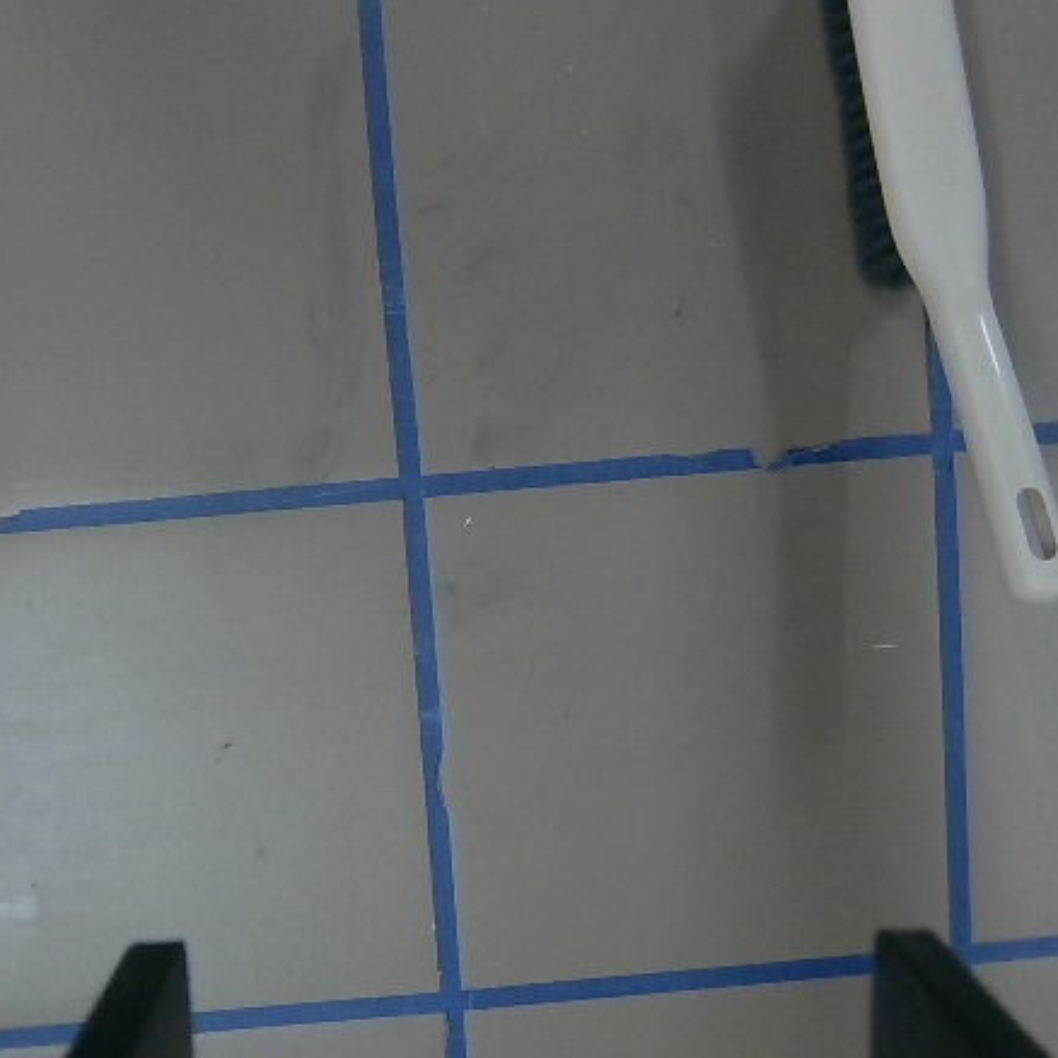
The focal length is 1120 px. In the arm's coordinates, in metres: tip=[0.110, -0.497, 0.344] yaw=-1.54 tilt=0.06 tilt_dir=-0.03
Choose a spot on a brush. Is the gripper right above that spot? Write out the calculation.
Brush: pixel (945, 194)
Spot straight below the gripper: (469, 661)
Offset right in the picture ≈ 0.189 m
Offset up in the picture ≈ 0.191 m
Picture right, in the arm's axes = (cos(yaw), sin(yaw)) = (cos(-1.54), sin(-1.54)) = (0.031, -1.000)
Picture up, in the arm's axes = (-sin(yaw), cos(yaw)) = (1.000, 0.031)
Move = offset right × picture right + offset up × picture up = 0.189 × (0.031, -1.000) + 0.191 × (1.000, 0.031) = (0.197, -0.183) m
Goal = tip + move = (0.110, -0.497) + (0.197, -0.183) = (0.307, -0.680) m
Length of the move = √(0.197² + (-0.183)²) = 0.269 m
Lined up (within 0.02 m)? 0.269 ≥ 0.02, so no
